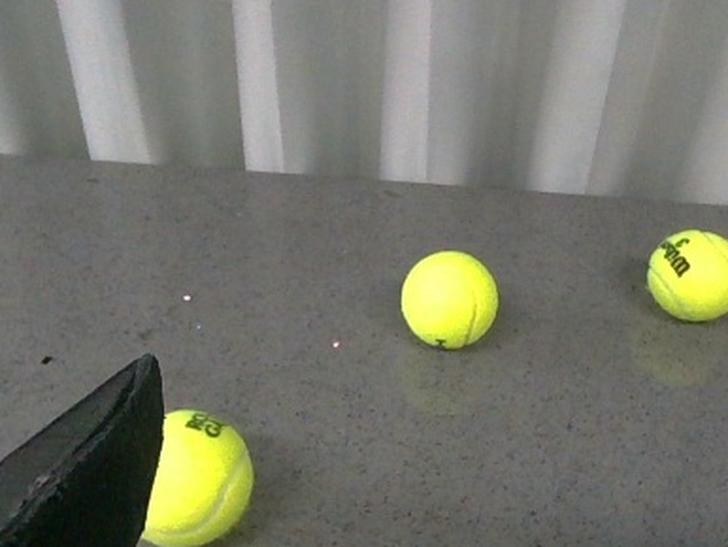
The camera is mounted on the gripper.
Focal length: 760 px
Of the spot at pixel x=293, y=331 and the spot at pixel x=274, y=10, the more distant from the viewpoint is the spot at pixel x=274, y=10.
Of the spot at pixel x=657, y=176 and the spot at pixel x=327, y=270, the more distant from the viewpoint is the spot at pixel x=657, y=176.
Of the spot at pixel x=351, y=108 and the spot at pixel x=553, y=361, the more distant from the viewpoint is the spot at pixel x=351, y=108.
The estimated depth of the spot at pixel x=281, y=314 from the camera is 56.0 cm.
